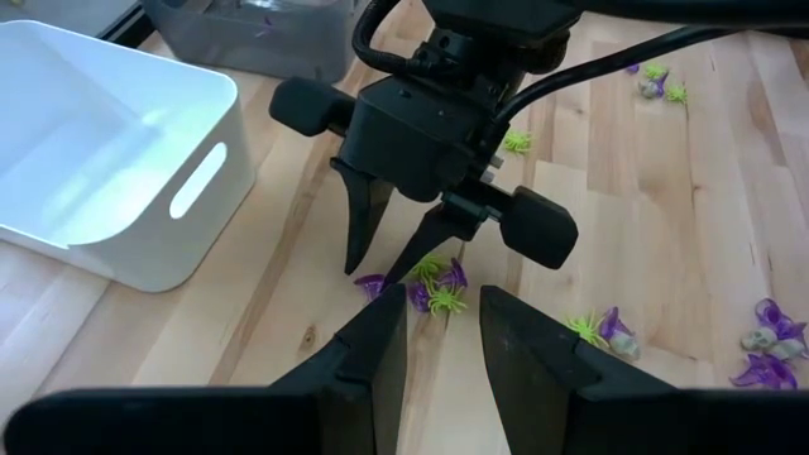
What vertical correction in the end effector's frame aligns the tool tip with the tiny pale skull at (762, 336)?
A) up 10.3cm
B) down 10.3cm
B) down 10.3cm
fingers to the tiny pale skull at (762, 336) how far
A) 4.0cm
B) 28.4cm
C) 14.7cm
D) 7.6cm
B) 28.4cm
